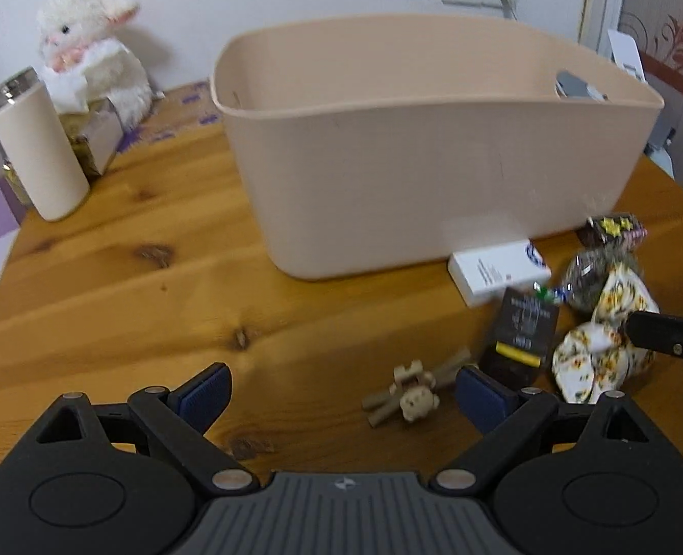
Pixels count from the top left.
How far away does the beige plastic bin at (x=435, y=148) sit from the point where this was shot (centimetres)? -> about 15.9 centimetres
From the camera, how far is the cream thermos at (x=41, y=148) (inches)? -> about 10.0 inches
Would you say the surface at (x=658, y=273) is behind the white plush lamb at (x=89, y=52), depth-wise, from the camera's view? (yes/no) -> no
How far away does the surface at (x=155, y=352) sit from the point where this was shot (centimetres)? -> about 20.8 centimetres
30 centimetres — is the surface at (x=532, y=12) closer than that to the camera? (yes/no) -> no
